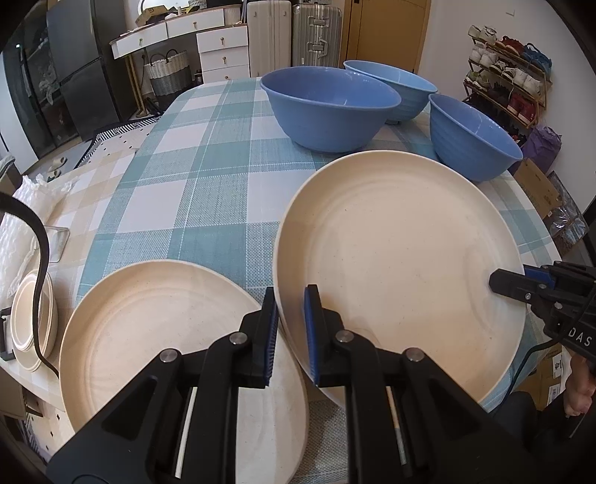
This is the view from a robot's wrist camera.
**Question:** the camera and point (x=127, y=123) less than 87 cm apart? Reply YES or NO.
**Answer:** NO

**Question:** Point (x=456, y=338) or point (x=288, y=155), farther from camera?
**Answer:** point (x=288, y=155)

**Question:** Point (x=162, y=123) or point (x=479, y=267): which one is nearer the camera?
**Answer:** point (x=479, y=267)

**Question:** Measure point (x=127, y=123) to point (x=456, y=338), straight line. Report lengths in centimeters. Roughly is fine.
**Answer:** around 260 cm

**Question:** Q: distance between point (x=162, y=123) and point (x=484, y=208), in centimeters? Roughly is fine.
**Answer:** around 58 cm

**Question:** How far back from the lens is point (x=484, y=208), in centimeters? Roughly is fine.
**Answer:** around 18 cm

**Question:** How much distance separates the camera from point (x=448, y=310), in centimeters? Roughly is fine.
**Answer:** around 16 cm

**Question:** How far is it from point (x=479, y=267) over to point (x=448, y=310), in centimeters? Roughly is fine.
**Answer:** around 7 cm

